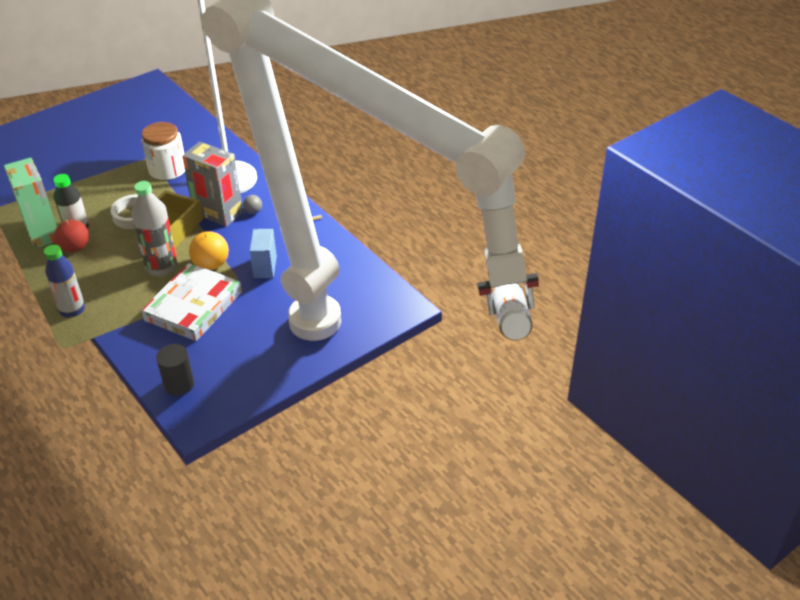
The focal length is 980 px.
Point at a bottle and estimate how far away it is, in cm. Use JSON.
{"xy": [153, 232], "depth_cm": 197.3}
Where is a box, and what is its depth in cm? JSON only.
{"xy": [213, 182], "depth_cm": 209.1}
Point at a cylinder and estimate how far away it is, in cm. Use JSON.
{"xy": [175, 369], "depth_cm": 176.3}
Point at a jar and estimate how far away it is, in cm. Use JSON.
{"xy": [163, 150], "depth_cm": 223.1}
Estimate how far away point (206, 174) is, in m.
2.087
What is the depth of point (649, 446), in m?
2.669
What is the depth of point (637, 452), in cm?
272.8
